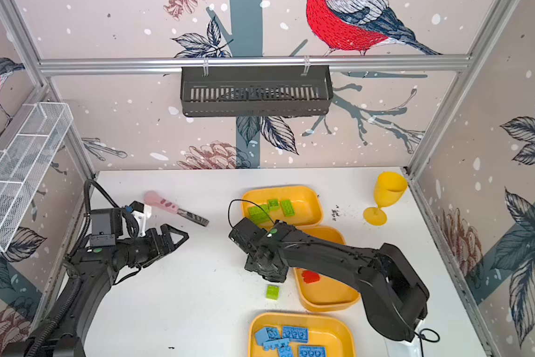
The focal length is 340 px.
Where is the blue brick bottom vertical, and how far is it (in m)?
(272, 344), 0.823 m
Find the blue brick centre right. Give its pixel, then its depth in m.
(308, 353), 0.813 m
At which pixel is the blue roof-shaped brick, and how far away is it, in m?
(263, 334), 0.831 m
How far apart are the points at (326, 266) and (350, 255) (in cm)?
5.0
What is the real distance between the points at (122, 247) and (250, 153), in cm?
66.6
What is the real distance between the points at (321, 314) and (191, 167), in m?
0.70
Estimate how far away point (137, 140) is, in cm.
119.2
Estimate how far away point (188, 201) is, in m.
1.15
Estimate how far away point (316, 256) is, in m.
0.60
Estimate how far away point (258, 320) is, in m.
0.83
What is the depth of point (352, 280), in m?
0.55
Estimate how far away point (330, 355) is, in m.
0.83
